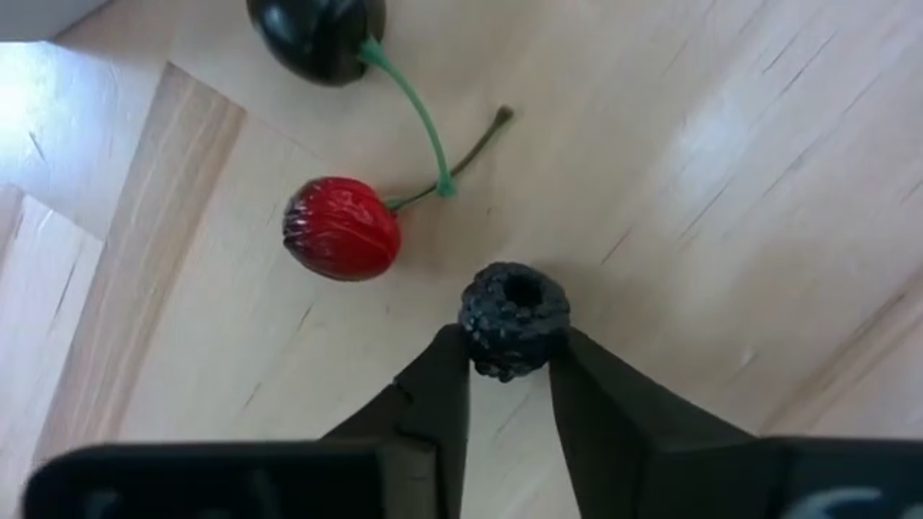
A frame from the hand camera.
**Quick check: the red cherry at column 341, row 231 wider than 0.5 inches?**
yep

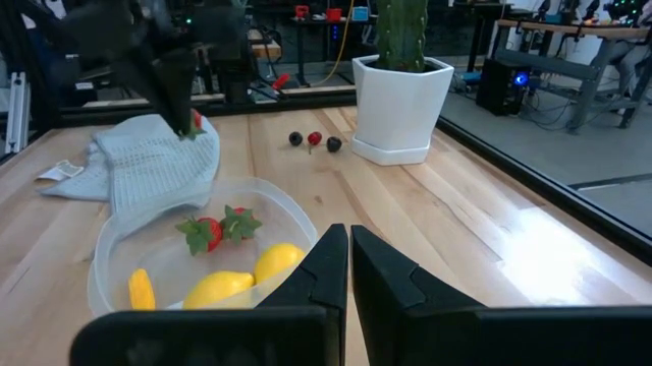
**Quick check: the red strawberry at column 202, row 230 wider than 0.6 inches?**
yep

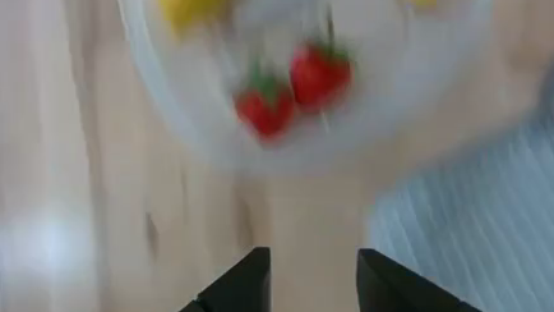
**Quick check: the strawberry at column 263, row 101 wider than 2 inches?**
nope

